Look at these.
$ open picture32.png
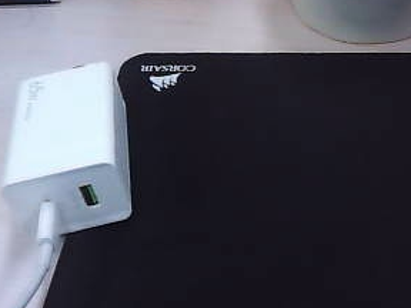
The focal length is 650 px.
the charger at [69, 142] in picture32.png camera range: 25.2 cm.
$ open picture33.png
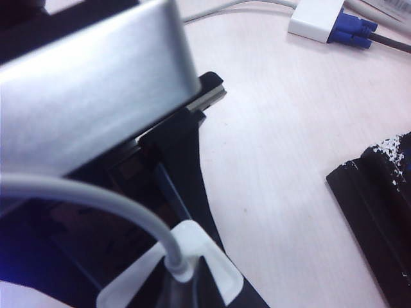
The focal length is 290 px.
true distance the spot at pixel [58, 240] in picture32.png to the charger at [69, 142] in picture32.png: 4.1 cm.
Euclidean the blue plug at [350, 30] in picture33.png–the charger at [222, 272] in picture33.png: 22.9 cm.
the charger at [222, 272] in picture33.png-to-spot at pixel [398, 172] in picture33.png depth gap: 7.2 cm.
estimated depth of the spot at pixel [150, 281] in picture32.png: 24.5 cm.
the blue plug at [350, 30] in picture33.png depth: 24.0 cm.
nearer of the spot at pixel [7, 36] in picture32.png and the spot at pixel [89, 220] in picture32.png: The spot at pixel [89, 220] in picture32.png.
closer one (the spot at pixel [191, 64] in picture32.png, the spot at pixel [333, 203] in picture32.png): The spot at pixel [333, 203] in picture32.png.
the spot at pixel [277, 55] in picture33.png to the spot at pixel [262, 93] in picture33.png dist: 4.1 cm.
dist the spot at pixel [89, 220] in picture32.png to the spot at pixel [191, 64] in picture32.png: 11.6 cm.
